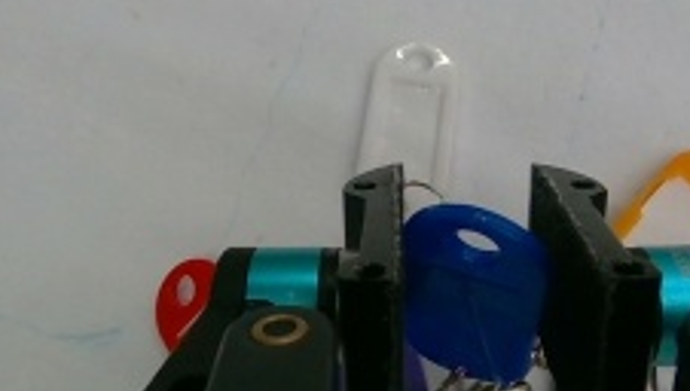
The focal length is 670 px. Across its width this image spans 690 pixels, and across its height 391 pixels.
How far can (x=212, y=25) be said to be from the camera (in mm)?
175

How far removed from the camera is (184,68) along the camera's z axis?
172mm

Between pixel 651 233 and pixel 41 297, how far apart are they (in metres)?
0.14

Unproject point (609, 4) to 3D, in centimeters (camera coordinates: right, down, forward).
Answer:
(7.0, -5.1, 17.1)

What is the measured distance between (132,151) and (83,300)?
37 mm

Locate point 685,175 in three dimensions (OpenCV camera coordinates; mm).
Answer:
(82, -5, 153)

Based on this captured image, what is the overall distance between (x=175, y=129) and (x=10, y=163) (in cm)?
4.0

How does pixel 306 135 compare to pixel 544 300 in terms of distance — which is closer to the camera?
pixel 544 300

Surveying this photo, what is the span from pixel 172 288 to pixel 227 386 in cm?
9.3

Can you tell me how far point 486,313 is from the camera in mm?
101

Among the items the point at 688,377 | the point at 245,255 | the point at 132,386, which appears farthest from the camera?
the point at 132,386

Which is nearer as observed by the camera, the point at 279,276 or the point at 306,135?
the point at 279,276

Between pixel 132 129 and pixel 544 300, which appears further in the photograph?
pixel 132 129

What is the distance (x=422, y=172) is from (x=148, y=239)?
0.217 ft

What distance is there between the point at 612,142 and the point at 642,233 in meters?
0.02

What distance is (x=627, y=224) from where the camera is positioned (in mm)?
149

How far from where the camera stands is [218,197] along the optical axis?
16.0 centimetres

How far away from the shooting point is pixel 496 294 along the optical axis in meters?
0.10

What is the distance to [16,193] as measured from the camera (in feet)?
0.54

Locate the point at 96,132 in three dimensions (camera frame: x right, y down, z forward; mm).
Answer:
(-60, -15, 167)

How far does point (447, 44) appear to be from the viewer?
6.67 inches

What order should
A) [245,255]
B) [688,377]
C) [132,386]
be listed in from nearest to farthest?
[688,377] → [245,255] → [132,386]

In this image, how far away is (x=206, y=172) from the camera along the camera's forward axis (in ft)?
0.53
